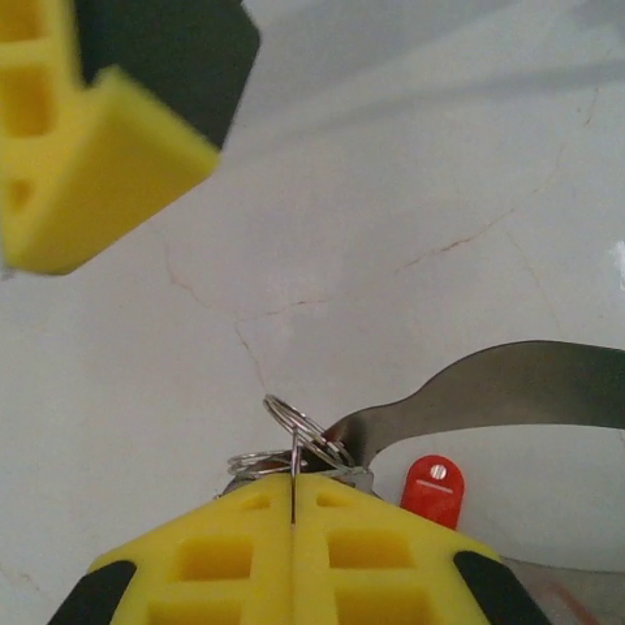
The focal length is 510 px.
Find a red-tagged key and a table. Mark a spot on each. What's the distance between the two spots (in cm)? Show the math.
Red-tagged key: pixel (432, 488), depth ≈ 19.7 cm
Table: pixel (416, 195), depth ≈ 25.1 cm
Difference in the image plane ≈ 12.6 cm
Depth difference = 25.1 - 19.7 = 5.4 cm
Distance = √(difference in the image plane² + depth difference²) = √(12.6² + 5.4²) = 13.7 cm
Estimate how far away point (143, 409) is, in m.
0.257
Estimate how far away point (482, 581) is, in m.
0.058
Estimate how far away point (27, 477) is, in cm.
26.5
